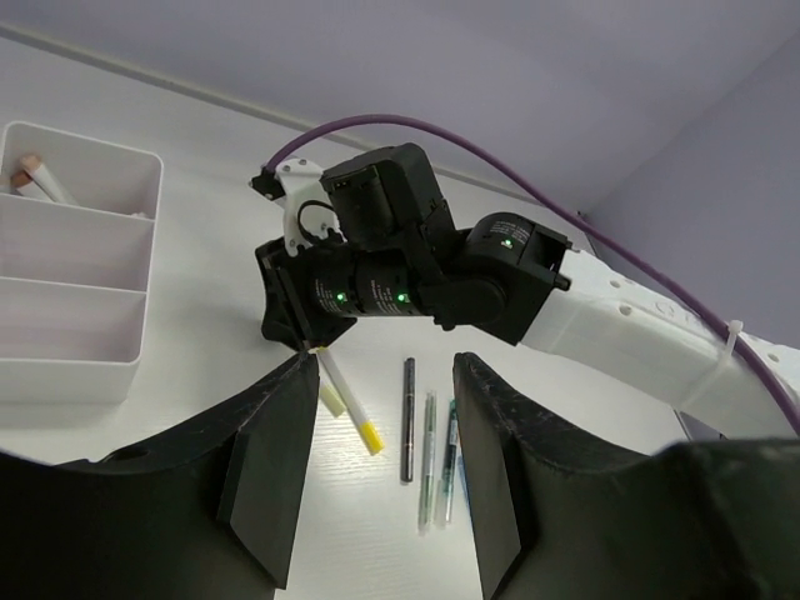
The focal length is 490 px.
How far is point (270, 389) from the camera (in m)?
0.109
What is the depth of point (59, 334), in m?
0.366
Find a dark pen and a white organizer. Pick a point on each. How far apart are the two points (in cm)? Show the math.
Dark pen: pixel (406, 459), depth: about 48.9 cm
White organizer: pixel (73, 261), depth: about 37.0 cm
Difference across the image: about 31.7 cm
Depth difference = 48.9 - 37.0 = 11.9 cm
Distance = sqrt(difference across the image^2 + depth difference^2) = sqrt(31.7^2 + 11.9^2) = 33.9 cm
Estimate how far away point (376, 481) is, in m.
0.462
